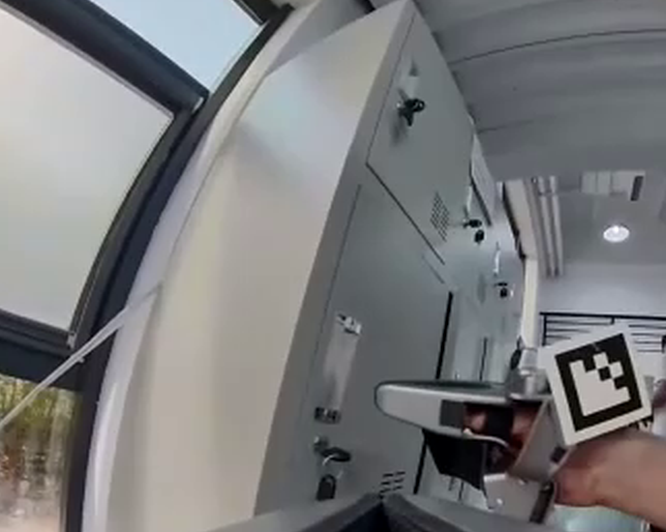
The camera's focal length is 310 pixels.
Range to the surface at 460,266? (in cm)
58.6

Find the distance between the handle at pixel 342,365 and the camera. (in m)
0.301

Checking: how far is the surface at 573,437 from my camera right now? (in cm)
13.0

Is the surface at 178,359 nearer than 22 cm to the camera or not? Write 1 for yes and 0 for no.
0

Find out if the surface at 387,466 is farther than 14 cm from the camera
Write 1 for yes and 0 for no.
1

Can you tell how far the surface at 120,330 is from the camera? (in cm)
67.4

